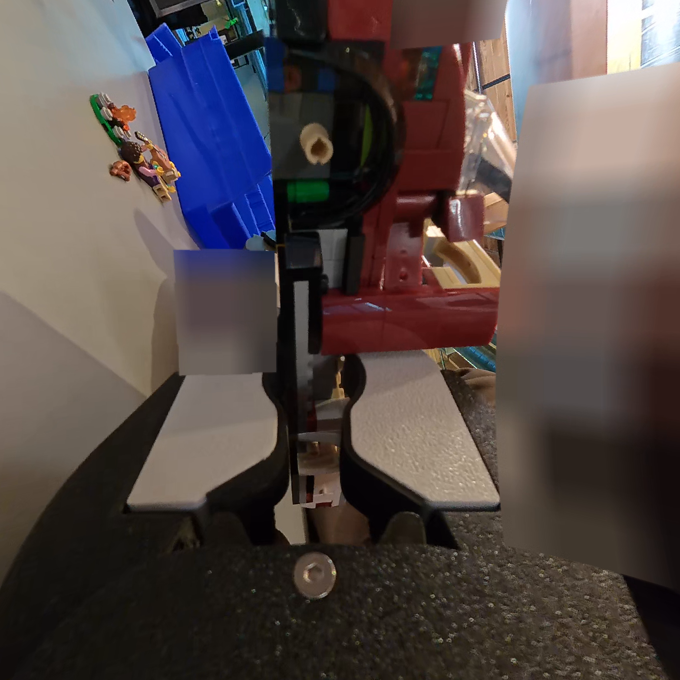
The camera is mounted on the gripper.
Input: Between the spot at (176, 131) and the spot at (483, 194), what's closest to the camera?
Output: spot at (483, 194)
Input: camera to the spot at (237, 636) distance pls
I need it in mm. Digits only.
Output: 43
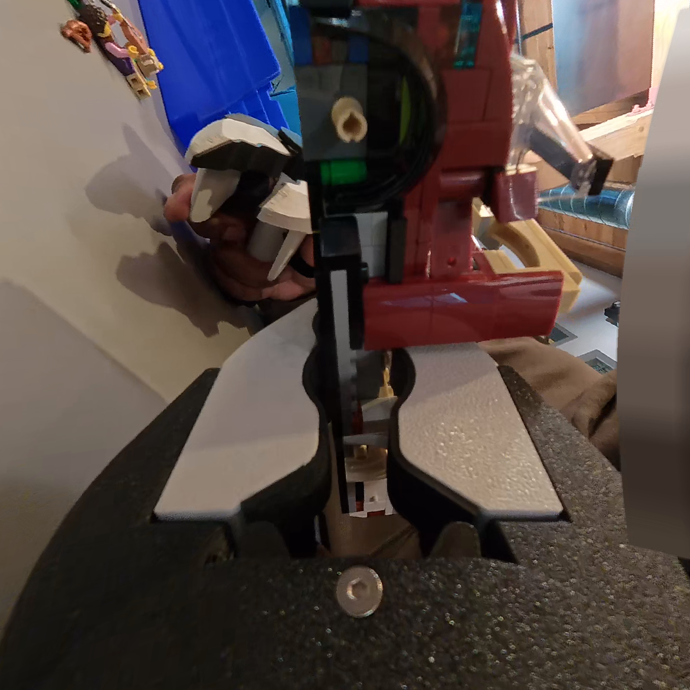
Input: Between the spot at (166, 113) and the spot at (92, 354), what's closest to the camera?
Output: spot at (92, 354)
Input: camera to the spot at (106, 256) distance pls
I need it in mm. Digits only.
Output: 155
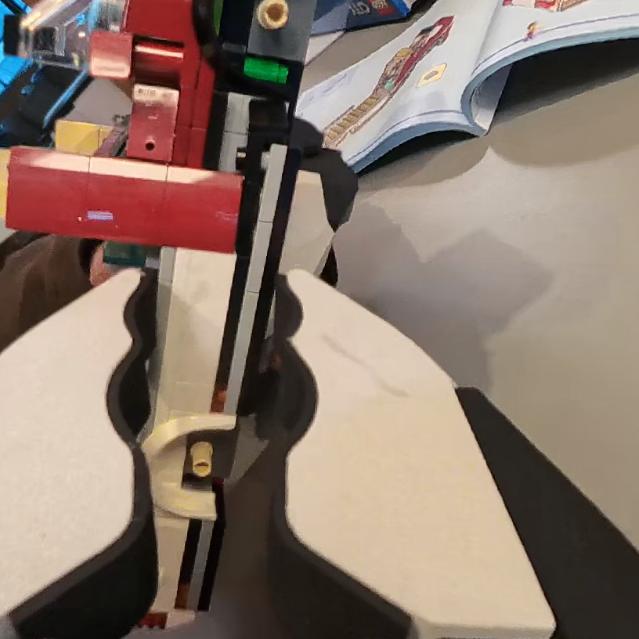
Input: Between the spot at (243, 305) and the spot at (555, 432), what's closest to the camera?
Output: spot at (243, 305)
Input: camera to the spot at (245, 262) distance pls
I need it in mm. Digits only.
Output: 138
